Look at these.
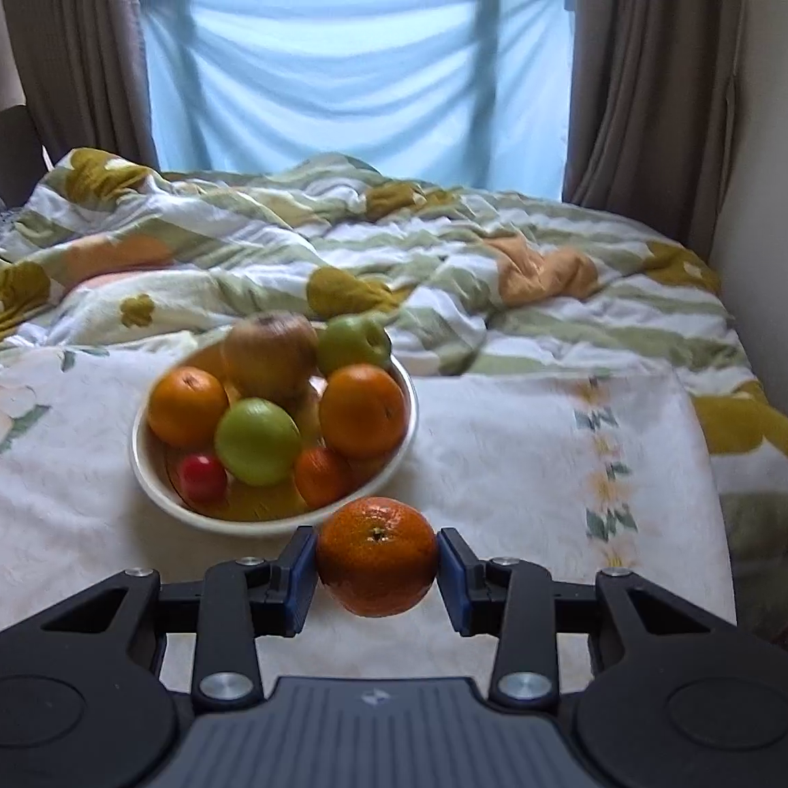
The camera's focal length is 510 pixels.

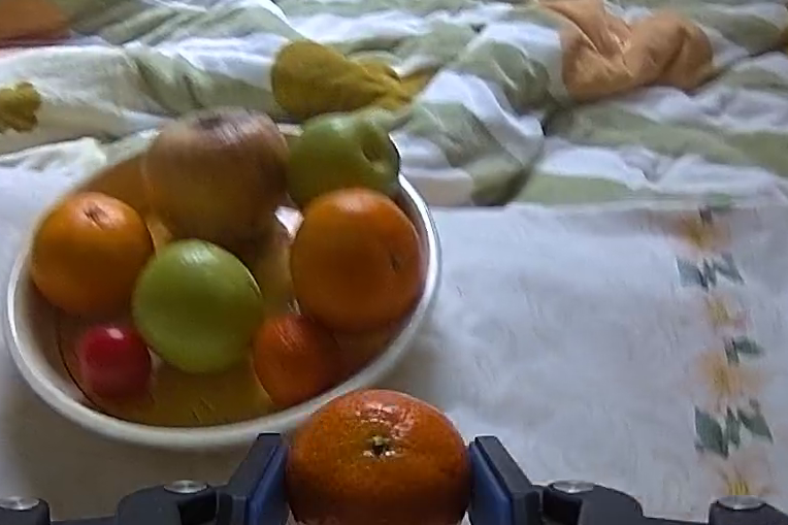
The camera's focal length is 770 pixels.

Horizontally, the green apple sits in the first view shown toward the left.
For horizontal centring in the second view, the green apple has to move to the right.
